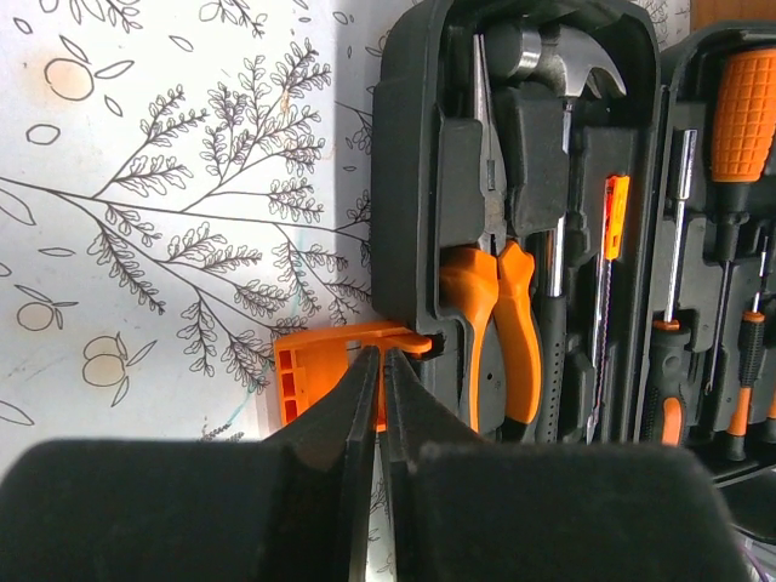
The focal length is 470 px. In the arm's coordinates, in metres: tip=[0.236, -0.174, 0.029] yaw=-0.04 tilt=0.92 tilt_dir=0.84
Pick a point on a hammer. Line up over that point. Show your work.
Hammer: at (555, 55)
Going straight down, the gripper lands at: (342, 341)
Error right in the image ≈ 0.077 m
Error up in the image ≈ 0.100 m
Image right, in the arm's axes = (cos(yaw), sin(yaw)) = (cos(-0.04), sin(-0.04)) = (0.999, -0.040)
Image up, in the arm's axes = (-sin(yaw), cos(yaw)) = (0.040, 0.999)
Move = error right × image right + error up × image up = 0.077 × (0.999, -0.040) + 0.100 × (0.040, 0.999) = (0.081, 0.097) m
Goal = tip + move = (0.236, -0.174) + (0.081, 0.097) = (0.317, -0.077) m
Distance to move = √(0.081² + 0.097²) = 0.126 m
Lined up before the move (within 0.02 m)? 0.126 ≥ 0.02, so no
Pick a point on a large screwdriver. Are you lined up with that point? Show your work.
Large screwdriver: at (745, 118)
Going straight down, the gripper lands at: (342, 341)
Error right in the image ≈ 0.207 m
Error up in the image ≈ 0.088 m
Image right, in the arm's axes = (cos(yaw), sin(yaw)) = (cos(-0.04), sin(-0.04)) = (0.999, -0.040)
Image up, in the arm's axes = (-sin(yaw), cos(yaw)) = (0.040, 0.999)
Move = error right × image right + error up × image up = 0.207 × (0.999, -0.040) + 0.088 × (0.040, 0.999) = (0.210, 0.080) m
Goal = tip + move = (0.236, -0.174) + (0.210, 0.080) = (0.446, -0.094) m
Distance to move = √(0.210² + 0.080²) = 0.225 m
Lined up (within 0.02 m)? 0.225 ≥ 0.02, so no
